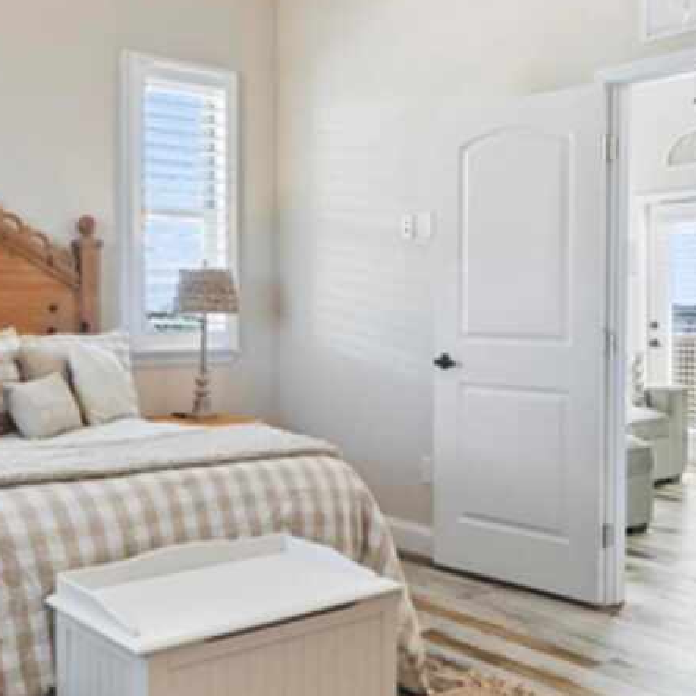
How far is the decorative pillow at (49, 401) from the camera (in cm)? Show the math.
Endpoints: (8, 416), (76, 399)
Actual span: about 27.9 cm
Apparent span = sqrt((76 - 8)^2 + (416 - 399)^2) = 70 px
Focal length: about 890 px
Distance = focal length * actual span / apparent span = 890 * 27.9 / 70 = 354.7 cm
